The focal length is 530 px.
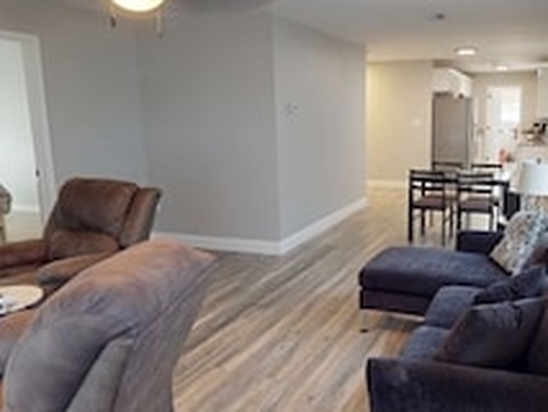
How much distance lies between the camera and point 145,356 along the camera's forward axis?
5.39 ft

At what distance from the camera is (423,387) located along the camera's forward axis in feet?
6.05

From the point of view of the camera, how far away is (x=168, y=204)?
602 centimetres

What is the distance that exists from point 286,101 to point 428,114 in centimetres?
420

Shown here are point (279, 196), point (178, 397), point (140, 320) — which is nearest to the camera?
point (140, 320)

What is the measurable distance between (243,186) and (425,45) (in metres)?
3.23

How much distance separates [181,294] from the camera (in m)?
1.72

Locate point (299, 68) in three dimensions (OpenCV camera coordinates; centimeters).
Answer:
(40, -148, 564)

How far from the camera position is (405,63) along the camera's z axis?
8.68 m

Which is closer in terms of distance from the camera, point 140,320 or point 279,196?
point 140,320

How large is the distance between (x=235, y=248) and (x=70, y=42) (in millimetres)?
2439

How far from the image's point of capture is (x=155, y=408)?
202 cm

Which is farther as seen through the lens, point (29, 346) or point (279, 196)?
point (279, 196)

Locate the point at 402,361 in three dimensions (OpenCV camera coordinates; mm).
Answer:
(522, 584, 1928)

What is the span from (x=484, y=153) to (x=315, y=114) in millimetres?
6735

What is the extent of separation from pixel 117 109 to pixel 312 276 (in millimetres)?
2623

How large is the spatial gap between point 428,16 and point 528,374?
12.9ft

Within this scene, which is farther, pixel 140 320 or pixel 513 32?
pixel 513 32

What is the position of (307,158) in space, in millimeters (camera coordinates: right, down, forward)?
(511, -548, 5975)

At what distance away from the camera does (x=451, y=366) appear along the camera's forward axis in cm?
182

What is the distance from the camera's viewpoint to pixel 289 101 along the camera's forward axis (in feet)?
18.0

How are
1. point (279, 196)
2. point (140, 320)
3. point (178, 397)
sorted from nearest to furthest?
1. point (140, 320)
2. point (178, 397)
3. point (279, 196)

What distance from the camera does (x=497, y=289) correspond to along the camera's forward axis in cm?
231
